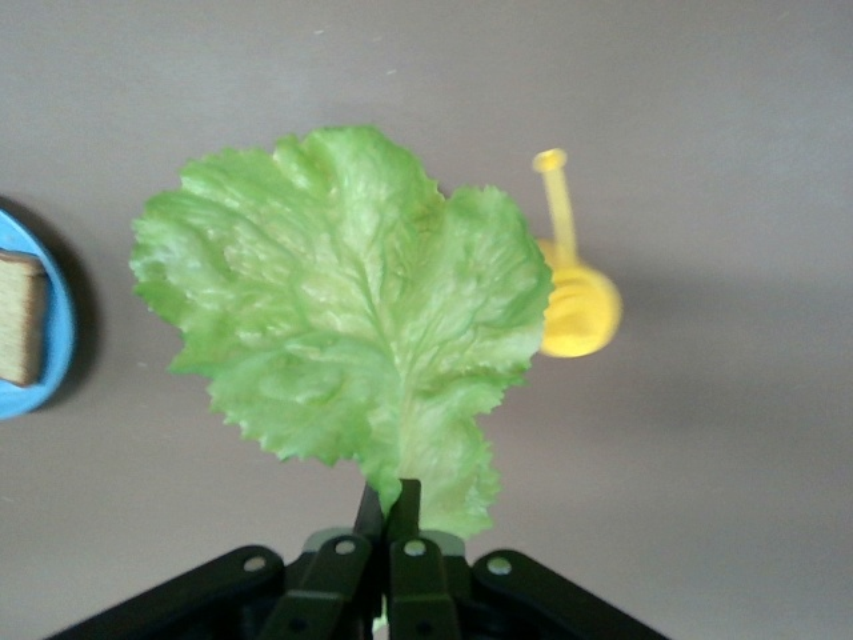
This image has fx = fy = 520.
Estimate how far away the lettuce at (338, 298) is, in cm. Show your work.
Physical size ≈ 11.6 cm
Opposite edges: (146, 206), (514, 383)
Size in the image = √((514 − 146)² + (383 − 206)²) = 408 px
Depth = focal length × physical size / size in the image = 520 × 11.6 / 408 = 14.8 cm
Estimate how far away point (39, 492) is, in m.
0.497
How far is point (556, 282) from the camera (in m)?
0.260
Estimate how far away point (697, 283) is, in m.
0.392
